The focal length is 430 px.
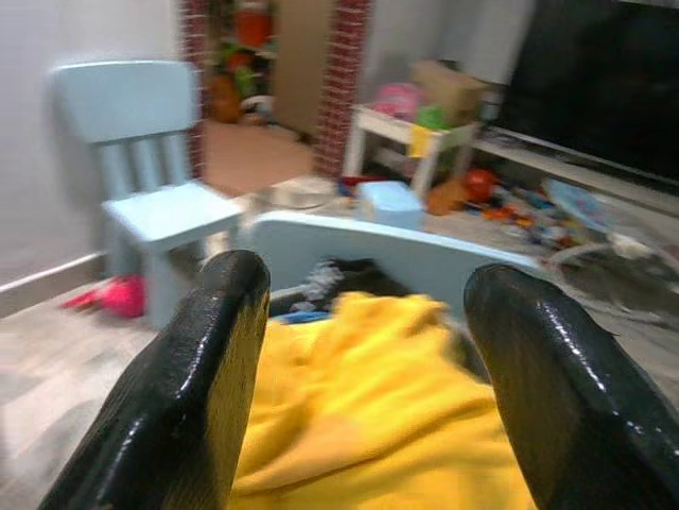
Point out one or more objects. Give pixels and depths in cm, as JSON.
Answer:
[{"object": "yellow garment", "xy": [360, 426], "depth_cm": 26.4}]

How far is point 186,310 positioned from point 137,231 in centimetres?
112.0

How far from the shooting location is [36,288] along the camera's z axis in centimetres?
116.1

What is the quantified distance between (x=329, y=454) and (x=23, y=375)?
1060 mm

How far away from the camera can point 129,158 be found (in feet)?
3.991

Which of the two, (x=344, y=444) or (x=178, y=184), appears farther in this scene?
(x=178, y=184)

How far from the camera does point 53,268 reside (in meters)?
1.190

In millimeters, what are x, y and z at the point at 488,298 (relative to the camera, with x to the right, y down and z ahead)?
(32, 10, 94)

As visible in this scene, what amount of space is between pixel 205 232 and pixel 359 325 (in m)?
0.904

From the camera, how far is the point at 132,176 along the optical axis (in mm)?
1235

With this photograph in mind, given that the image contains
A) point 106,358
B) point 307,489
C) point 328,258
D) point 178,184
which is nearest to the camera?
point 307,489

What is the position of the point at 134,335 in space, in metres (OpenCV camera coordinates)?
(-0.562, 0.221, 1.165)

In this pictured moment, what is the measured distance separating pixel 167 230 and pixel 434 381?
0.965 meters

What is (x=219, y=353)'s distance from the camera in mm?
63

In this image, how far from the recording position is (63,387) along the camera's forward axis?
996 millimetres

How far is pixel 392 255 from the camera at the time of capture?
1.717 feet

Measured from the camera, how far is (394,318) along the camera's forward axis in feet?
1.182

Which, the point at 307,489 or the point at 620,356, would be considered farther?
the point at 307,489
